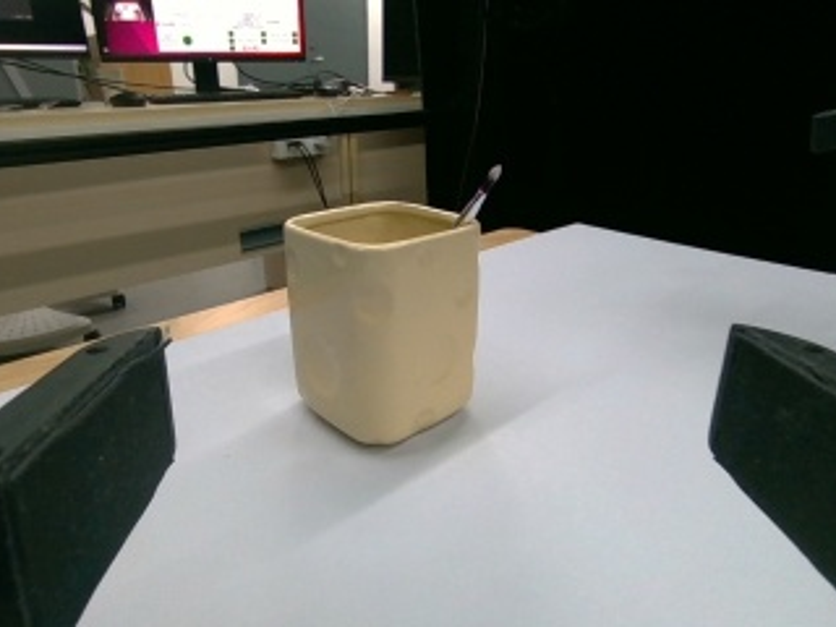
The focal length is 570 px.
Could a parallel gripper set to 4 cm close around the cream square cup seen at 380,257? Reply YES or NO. NO.
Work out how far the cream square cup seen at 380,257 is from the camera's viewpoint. Its depth is about 24.7 cm.
